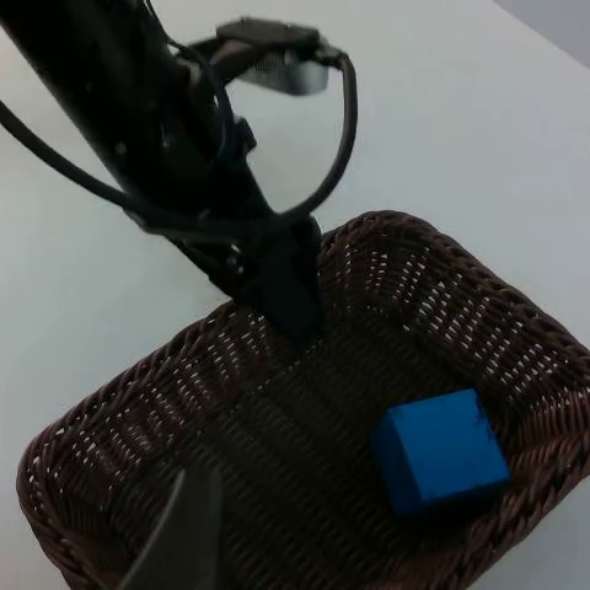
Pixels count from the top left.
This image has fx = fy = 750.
the blue cube, width
A rough figure will do. Say it as you would aloud.
Answer:
Seven centimetres.
Determine the distance from the blue cube @ (440, 461) to the basket @ (424, 325). A rough figure will do. Say it as you would aloud.
Answer:
Twelve centimetres.
